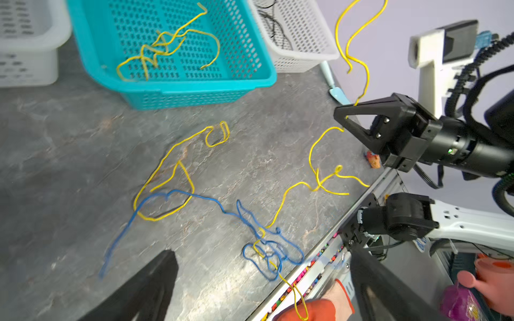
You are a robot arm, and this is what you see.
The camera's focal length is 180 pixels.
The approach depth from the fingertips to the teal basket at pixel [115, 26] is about 32 centimetres.
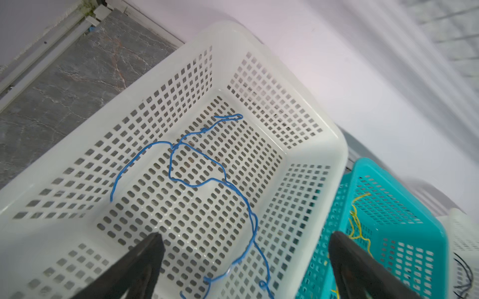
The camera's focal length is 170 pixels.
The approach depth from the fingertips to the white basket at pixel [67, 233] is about 7 centimetres.
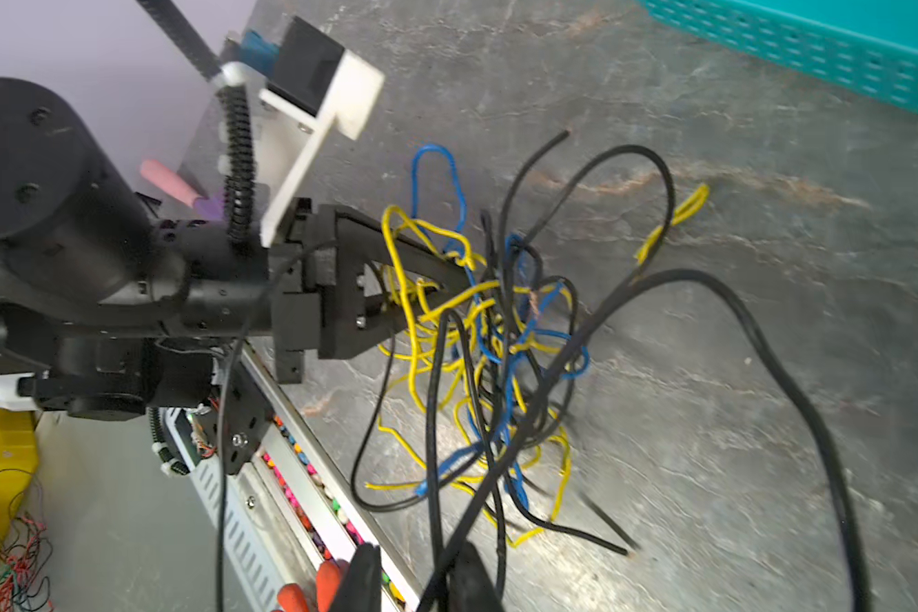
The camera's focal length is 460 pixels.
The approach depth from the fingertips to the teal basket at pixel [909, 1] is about 9 centimetres.
